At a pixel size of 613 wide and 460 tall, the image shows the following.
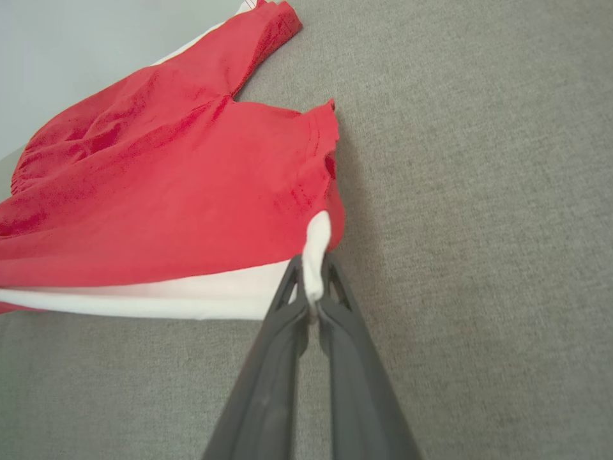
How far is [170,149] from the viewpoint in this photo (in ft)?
0.862

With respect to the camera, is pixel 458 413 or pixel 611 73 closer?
pixel 458 413

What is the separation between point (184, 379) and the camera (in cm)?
17.7

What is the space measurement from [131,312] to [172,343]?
34 millimetres

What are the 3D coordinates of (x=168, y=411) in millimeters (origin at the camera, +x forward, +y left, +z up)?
(174, 81, -105)

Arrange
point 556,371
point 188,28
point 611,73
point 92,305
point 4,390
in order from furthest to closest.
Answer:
point 188,28, point 4,390, point 92,305, point 611,73, point 556,371

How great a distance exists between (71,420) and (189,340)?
0.364ft

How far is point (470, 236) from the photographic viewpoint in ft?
0.464

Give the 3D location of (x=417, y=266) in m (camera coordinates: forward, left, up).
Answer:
(0.146, -0.054, -0.017)

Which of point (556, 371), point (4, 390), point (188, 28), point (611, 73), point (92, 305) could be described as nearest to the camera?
point (556, 371)

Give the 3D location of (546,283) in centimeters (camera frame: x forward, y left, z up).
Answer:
(12.1, -10.1, -2.2)

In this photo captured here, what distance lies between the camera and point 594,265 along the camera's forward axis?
0.384 feet

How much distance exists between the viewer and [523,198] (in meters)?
0.139

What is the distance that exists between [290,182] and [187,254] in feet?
0.275

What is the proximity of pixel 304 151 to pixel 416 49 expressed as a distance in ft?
0.339

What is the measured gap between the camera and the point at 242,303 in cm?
16.8

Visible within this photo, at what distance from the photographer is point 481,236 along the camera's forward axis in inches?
5.50

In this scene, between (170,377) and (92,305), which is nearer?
(170,377)

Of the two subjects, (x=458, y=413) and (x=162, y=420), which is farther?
(x=162, y=420)

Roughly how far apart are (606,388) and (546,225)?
0.224 feet

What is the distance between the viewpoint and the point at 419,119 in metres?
0.180

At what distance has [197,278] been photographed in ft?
0.646

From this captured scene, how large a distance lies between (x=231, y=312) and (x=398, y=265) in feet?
0.310
